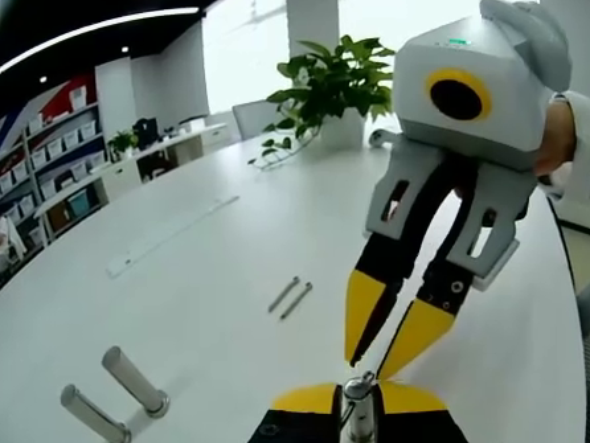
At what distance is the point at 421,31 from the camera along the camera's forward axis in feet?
5.87

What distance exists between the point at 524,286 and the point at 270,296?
26.7 centimetres

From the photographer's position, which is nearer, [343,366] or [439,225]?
[343,366]

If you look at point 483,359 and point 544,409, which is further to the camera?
point 483,359

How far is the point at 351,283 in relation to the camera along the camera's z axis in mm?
140

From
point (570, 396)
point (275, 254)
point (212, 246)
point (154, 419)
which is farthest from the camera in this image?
point (212, 246)

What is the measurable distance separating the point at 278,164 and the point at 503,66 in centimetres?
70.0

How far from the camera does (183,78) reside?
404.2 centimetres

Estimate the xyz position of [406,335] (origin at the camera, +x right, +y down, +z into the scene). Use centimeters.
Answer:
(5.1, 5.3, 11.5)

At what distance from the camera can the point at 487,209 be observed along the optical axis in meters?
0.11

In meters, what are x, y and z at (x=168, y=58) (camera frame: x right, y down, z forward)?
(-2.417, -2.965, 4.100)

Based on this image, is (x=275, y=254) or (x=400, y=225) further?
(x=275, y=254)

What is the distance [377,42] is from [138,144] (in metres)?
3.21

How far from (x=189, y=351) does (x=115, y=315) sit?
14.9 centimetres

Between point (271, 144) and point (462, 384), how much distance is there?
2.257ft

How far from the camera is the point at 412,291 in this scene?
0.803 ft

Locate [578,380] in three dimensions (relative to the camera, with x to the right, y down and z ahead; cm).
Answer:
(21.3, 11.7, 10.3)

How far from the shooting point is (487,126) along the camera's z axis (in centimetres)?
9.5

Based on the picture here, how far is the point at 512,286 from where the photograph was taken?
216mm

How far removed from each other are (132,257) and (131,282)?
0.09m

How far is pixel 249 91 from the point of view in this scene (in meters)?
3.34

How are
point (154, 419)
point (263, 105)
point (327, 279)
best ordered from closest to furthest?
point (154, 419)
point (327, 279)
point (263, 105)

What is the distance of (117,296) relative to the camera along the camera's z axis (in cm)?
32.7
